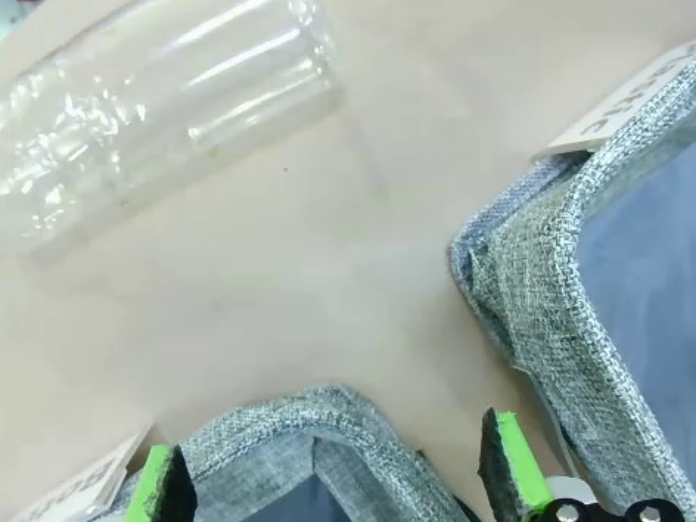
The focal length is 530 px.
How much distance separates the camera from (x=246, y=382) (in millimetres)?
252

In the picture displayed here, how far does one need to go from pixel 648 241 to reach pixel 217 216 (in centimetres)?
21.8

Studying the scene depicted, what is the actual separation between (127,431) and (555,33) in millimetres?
318

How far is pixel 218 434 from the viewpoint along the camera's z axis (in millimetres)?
187

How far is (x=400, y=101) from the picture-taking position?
0.881 ft

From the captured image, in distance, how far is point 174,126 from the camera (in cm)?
26.5

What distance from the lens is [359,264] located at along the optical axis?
257 mm

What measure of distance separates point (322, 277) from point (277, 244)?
28mm

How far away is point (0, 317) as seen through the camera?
0.27 meters

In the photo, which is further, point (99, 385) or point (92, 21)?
point (92, 21)

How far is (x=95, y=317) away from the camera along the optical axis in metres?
0.26

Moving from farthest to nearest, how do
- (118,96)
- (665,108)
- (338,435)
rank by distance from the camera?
1. (118,96)
2. (338,435)
3. (665,108)

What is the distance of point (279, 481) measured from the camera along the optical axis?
235 millimetres

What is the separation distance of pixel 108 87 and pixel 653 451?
0.25 metres

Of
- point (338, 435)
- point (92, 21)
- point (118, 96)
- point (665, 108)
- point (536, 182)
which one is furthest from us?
point (92, 21)

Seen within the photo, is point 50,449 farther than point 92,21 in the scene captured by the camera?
No

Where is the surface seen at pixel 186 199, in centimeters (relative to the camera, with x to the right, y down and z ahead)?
(-8.4, -3.3, 27.0)

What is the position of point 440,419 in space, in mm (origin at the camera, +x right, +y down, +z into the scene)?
(44, 74, 242)

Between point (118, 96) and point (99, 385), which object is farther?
point (99, 385)

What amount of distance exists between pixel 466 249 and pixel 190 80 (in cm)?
14.8

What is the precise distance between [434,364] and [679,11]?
26.7cm

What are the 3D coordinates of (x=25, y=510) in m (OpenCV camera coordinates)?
(-0.188, 0.145, 0.249)

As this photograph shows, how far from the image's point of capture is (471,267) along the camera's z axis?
247mm
